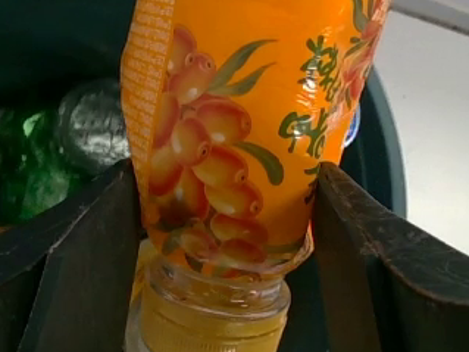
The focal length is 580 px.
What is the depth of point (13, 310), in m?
0.07
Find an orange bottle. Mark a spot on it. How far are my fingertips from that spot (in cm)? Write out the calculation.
Where the fingertips would meet: pixel (225, 171), depth ≈ 14.9 cm
Orange bottle: pixel (265, 0), depth ≈ 11.1 cm
Ahead = object depth - fingertip depth = 11.1 - 14.9 = -3.8 cm
Right of the fingertips ≈ 0.9 cm
Down from the fingertips ≈ -3.7 cm
Distance = √(ahead² + right² + down²) = √((-3.8)² + 0.9² + (-3.7)²) = 5.4 cm
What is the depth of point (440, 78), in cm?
63.6
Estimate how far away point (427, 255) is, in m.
0.08
